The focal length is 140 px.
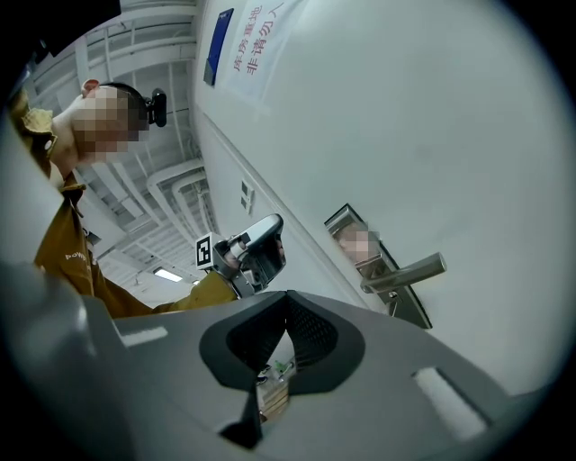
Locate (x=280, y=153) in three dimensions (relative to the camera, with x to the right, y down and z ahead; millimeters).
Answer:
(-18, -169, 285)

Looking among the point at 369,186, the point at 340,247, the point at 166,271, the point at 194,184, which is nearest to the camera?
the point at 369,186

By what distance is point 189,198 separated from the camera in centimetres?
134.8

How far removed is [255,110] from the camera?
0.268 m

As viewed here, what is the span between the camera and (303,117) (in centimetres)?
20.3

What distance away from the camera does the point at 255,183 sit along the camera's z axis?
488 millimetres

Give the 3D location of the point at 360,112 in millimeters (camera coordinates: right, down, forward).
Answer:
(99, -159, 141)

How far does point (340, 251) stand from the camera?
284 millimetres

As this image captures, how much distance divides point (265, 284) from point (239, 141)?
0.418m

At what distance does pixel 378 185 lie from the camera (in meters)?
0.175

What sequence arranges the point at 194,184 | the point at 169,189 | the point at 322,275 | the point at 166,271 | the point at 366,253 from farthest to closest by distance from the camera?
the point at 166,271 → the point at 194,184 → the point at 169,189 → the point at 322,275 → the point at 366,253

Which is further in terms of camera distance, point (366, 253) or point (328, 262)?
point (328, 262)

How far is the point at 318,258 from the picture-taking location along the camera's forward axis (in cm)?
42.0

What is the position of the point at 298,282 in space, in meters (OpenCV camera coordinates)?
(0.052, 0.285, 0.688)

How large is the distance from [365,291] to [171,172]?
1421mm

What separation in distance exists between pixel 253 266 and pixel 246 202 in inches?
19.50

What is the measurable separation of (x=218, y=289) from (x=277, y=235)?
0.514 feet

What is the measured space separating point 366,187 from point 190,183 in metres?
1.461

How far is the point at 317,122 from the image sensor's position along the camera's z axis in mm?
192

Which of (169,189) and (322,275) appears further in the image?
(169,189)

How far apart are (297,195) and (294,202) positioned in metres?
0.020

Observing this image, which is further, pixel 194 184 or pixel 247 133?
pixel 194 184

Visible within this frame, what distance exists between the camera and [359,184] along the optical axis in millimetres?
196
